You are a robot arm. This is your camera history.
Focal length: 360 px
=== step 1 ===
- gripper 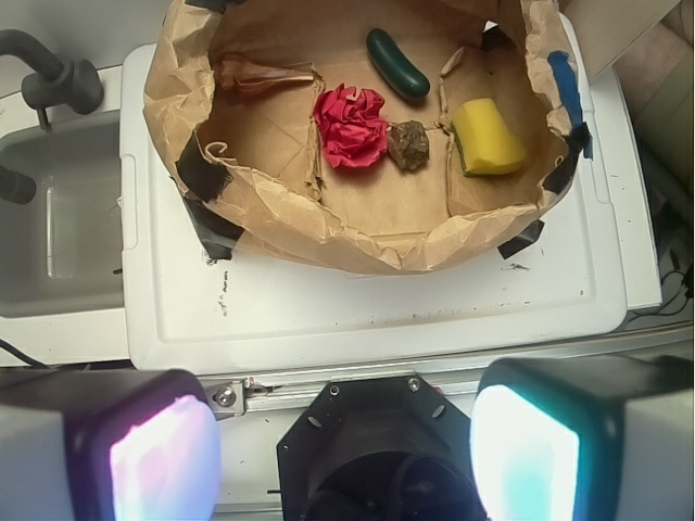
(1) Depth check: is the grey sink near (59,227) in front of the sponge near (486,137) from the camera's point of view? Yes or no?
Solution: no
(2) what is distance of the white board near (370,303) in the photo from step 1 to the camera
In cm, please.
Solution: 28.7 centimetres
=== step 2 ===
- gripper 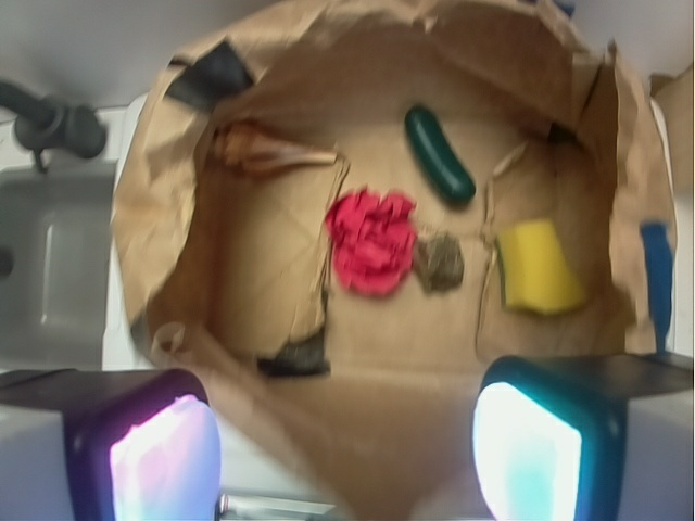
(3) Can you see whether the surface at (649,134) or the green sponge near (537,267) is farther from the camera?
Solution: the green sponge near (537,267)
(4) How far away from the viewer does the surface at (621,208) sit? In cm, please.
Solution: 13.5 centimetres
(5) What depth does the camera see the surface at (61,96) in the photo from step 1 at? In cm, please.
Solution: 30.0 centimetres
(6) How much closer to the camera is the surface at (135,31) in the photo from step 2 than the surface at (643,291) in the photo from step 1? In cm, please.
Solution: 5.7 centimetres
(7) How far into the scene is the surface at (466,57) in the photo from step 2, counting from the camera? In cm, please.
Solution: 19.7 centimetres
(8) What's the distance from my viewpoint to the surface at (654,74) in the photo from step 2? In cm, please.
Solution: 22.4 centimetres
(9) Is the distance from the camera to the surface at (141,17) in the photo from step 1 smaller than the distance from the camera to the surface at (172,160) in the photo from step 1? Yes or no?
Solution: no
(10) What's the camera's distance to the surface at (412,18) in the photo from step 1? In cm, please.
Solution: 28.9 centimetres
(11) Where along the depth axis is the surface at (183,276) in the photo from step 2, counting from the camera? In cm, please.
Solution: 23.5 centimetres
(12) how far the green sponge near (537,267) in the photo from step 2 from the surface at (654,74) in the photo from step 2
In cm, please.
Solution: 17.7 centimetres
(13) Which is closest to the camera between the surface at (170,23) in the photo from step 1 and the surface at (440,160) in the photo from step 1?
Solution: the surface at (170,23) in the photo from step 1
